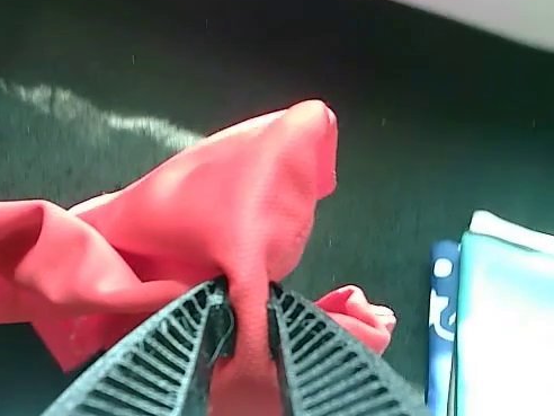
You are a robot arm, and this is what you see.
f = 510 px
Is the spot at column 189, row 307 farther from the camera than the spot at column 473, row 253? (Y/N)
N

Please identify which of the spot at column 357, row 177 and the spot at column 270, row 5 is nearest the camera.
the spot at column 357, row 177

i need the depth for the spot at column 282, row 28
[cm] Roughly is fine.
46 centimetres

